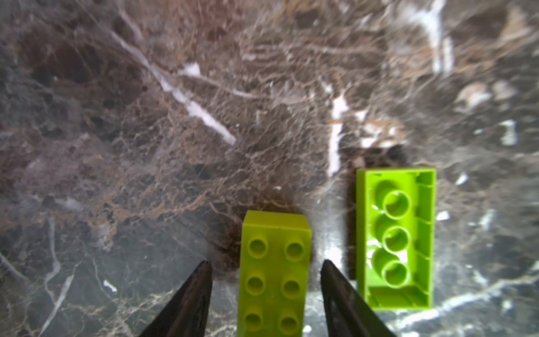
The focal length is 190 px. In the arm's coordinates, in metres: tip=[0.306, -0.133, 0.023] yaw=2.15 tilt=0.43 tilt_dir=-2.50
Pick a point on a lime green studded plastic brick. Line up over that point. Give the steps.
Lime green studded plastic brick: pixel (276, 234)
Spot straight below the gripper: (262, 272)
Gap right in the picture ≈ 0.006 m
Gap up in the picture ≈ 0.024 m
Picture right, in the arm's axes = (cos(yaw), sin(yaw)) = (cos(2.15), sin(2.15)) = (-0.547, 0.837)
Picture up, in the arm's axes = (-sin(yaw), cos(yaw)) = (-0.837, -0.547)
Move = gap right * picture right + gap up * picture up = 0.006 * (-0.547, 0.837) + 0.024 * (-0.837, -0.547) = (-0.023, -0.008) m
Goal = tip + move = (0.306, -0.133) + (-0.023, -0.008) = (0.283, -0.141) m
Length of the move = sqrt((-0.023)^2 + (-0.008)^2) = 0.024 m
Lined up before moving (within 0.02 m)? 0.024 >= 0.02, so no
